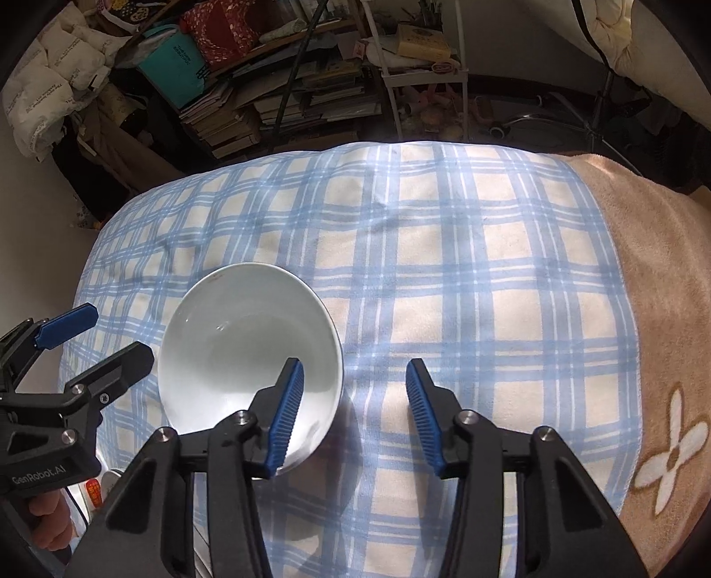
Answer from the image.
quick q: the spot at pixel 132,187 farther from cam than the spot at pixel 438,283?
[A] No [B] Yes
B

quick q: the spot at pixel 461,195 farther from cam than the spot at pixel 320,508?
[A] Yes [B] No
A

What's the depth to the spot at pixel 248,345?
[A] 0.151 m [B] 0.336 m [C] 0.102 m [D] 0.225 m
A

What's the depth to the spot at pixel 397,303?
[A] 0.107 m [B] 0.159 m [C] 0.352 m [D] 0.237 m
B

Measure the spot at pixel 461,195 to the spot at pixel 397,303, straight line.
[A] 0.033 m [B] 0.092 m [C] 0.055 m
B

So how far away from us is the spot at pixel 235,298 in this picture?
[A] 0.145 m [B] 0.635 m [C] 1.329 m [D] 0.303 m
A

